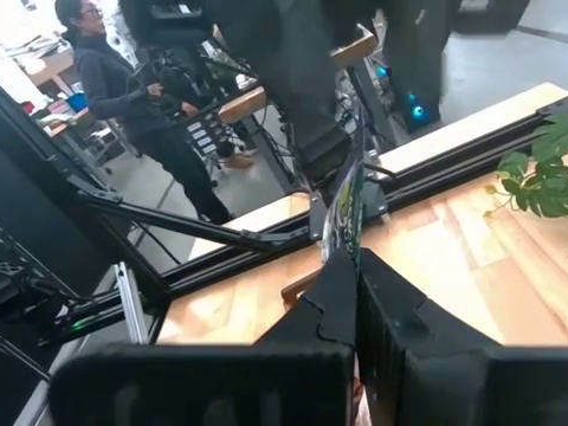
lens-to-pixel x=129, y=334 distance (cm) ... 63.2
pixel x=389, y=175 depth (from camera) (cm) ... 61.0
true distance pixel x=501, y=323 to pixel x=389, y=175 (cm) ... 31.0
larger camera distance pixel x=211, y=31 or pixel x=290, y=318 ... pixel x=211, y=31
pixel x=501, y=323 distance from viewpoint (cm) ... 35.2
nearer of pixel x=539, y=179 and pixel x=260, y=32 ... pixel x=260, y=32
